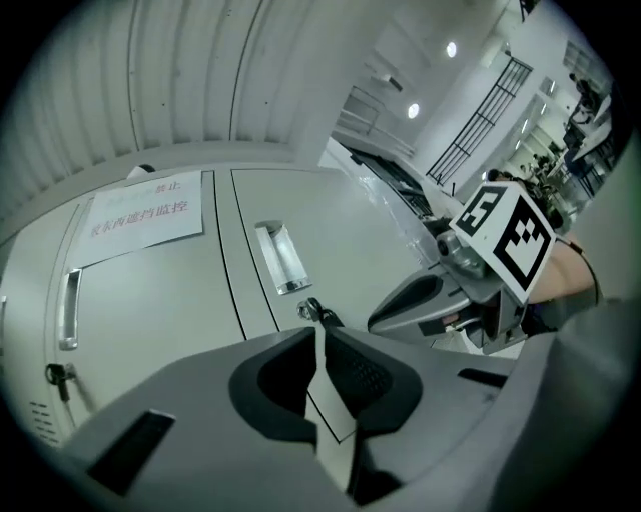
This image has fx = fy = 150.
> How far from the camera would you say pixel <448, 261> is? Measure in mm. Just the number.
131
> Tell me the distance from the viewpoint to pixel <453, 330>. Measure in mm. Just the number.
100
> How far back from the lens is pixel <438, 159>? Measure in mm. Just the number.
4302
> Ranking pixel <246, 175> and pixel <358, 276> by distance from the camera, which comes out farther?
pixel <246, 175>
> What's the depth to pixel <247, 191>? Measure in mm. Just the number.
227
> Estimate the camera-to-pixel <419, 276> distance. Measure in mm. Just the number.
165
